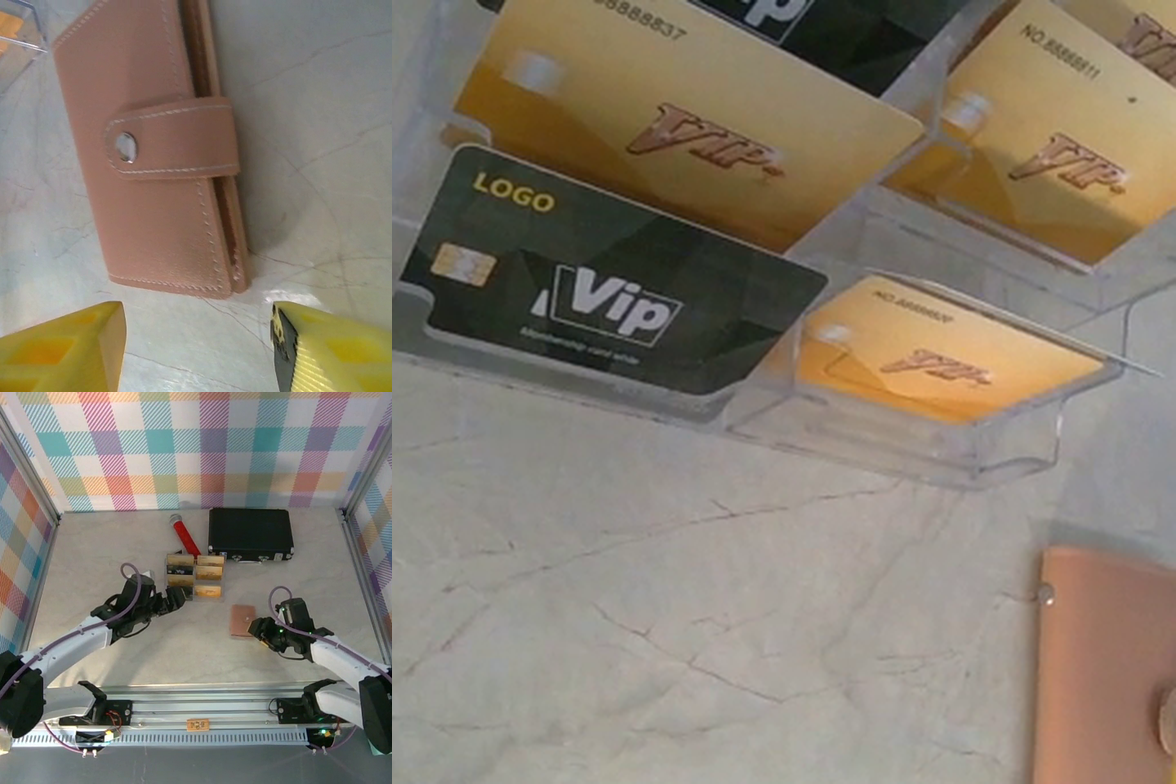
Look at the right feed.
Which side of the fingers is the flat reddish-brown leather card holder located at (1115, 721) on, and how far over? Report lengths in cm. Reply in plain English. The lateral offset of the flat reddish-brown leather card holder located at (1115, 721) from the gripper fingertips is 12.7 centimeters right.
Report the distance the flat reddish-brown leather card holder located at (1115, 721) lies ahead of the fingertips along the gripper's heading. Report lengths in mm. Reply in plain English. Looking down the gripper's axis, the fingertips are behind the flat reddish-brown leather card holder located at (1115, 721) by 145 millimeters.
